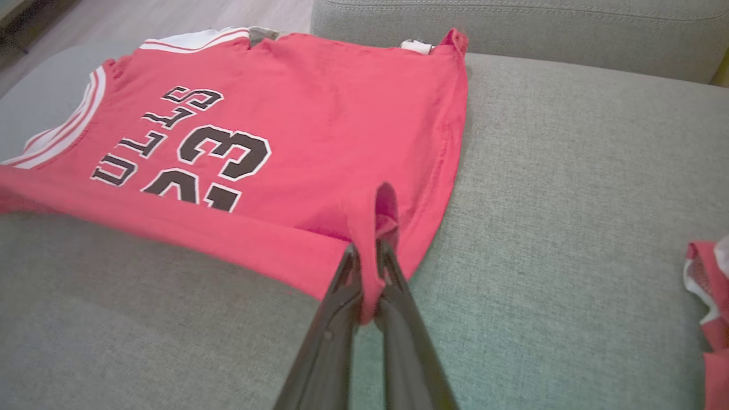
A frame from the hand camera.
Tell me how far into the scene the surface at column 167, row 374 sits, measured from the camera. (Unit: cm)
The z-distance from the camera to the surface at column 167, row 374 is 16.6 cm.
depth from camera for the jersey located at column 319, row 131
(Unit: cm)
The z-distance from the camera to the jersey located at column 319, row 131 is 21.9 cm.
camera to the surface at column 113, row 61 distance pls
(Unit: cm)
The distance between the lens and the surface at column 113, row 61 is 31.5 cm.
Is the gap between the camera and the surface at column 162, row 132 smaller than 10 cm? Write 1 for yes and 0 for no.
0
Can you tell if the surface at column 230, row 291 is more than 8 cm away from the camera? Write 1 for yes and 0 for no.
1
